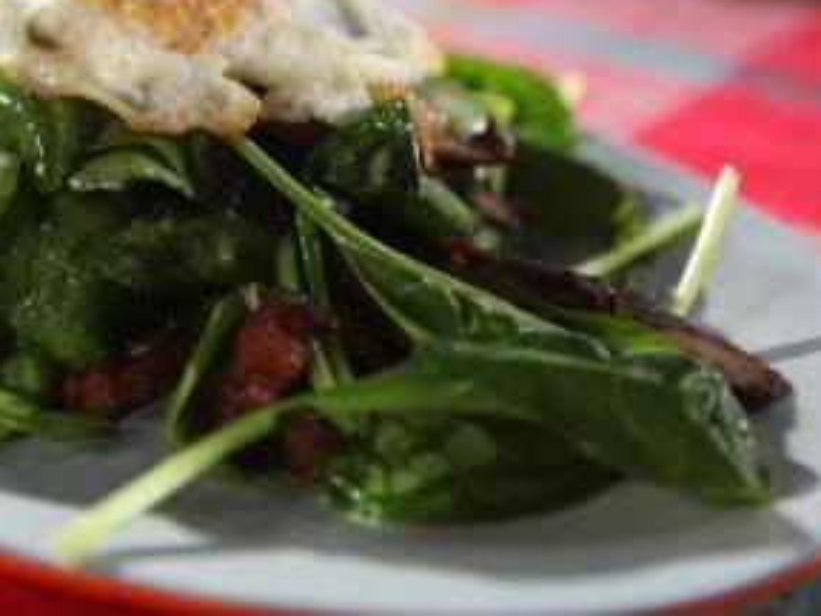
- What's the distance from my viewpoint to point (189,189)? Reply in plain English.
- Close to 390 millimetres.
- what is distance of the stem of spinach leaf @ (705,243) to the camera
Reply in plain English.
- Close to 423 millimetres.
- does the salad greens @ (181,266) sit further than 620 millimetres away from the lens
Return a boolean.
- false
